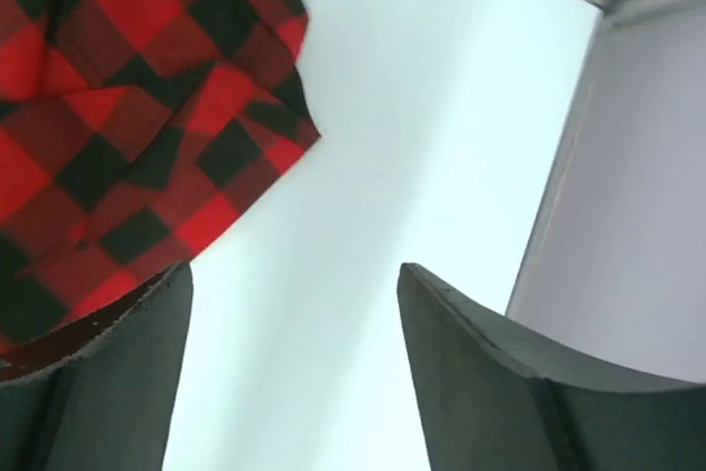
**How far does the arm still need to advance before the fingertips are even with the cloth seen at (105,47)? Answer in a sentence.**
The gripper's remaining advance to be level with the cloth seen at (105,47) is 19.2 cm.

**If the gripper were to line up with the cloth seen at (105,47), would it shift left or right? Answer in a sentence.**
To bring the tool in line with the cloth seen at (105,47), nudge it left.

